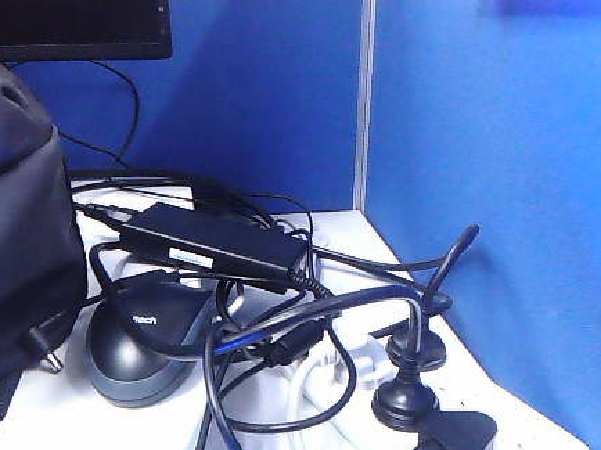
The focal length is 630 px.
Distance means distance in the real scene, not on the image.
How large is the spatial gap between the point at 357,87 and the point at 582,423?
1.555 ft

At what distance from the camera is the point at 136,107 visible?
697 millimetres

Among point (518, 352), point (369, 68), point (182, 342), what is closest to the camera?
point (182, 342)

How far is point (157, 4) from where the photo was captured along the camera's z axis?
1.650 feet

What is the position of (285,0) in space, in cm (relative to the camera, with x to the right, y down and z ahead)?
(-1.6, -23.3, 67.4)

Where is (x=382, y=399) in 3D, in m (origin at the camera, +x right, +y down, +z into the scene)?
(0.046, 0.097, 0.347)

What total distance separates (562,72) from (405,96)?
25.8 centimetres

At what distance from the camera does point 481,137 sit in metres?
0.435

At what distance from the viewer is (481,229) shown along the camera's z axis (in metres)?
0.440

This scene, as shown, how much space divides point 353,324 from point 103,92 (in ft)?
1.275

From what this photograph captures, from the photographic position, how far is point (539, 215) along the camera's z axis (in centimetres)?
36.3

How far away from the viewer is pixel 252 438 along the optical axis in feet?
1.226

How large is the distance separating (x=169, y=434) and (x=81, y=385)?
2.51 inches

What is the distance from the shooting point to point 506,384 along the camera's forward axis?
414mm

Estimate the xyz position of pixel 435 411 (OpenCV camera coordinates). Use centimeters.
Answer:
(7.2, 10.0, 33.3)

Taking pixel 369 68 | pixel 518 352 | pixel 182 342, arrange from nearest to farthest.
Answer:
pixel 182 342 → pixel 518 352 → pixel 369 68

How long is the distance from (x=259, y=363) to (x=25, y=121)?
0.198m

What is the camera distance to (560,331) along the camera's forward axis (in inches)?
13.64

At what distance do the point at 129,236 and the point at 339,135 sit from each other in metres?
0.339

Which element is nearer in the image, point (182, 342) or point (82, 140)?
point (182, 342)

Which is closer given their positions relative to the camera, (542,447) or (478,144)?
(542,447)

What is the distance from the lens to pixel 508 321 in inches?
15.97
